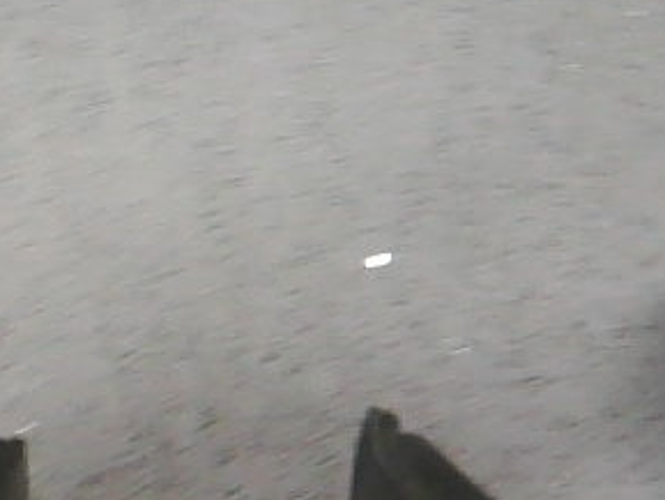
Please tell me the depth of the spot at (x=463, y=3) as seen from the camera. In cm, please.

roughly 43.2 cm

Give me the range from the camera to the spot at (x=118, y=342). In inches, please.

roughly 14.8 in

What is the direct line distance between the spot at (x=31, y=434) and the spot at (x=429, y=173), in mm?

roughly 165 mm

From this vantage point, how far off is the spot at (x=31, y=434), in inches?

roughly 14.2 in

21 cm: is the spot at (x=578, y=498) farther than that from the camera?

yes

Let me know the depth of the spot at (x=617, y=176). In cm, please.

roughly 41.1 cm

